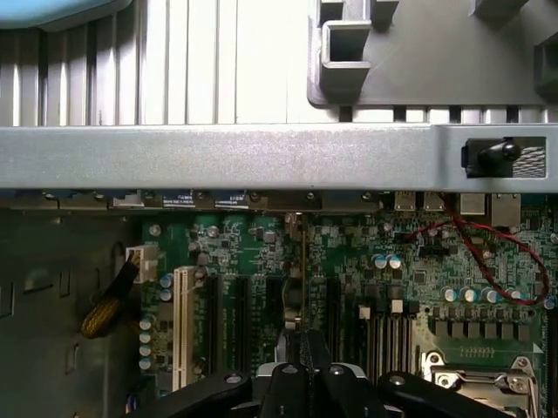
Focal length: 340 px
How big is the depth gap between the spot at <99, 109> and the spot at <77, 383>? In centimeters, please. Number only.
7.6

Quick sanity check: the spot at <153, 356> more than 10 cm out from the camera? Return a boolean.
true

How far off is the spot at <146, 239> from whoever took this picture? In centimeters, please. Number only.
24.5

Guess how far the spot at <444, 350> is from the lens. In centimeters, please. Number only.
22.7

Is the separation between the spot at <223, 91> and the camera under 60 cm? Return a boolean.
true

